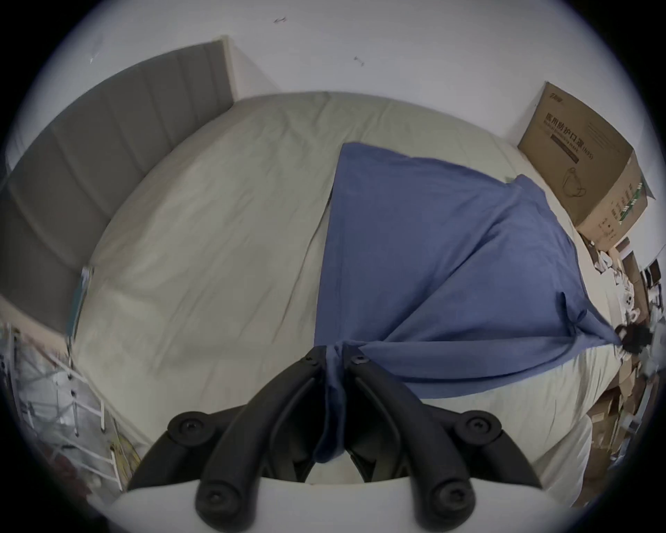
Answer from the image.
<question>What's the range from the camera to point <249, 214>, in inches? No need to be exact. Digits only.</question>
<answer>10</answer>
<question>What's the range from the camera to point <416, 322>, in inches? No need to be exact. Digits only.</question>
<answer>7</answer>
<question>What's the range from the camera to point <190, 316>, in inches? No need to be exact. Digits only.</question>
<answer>7</answer>
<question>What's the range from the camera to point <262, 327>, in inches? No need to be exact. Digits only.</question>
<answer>7</answer>
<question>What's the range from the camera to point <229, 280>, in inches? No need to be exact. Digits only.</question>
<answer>8</answer>
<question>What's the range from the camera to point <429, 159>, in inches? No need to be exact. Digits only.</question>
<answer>13</answer>
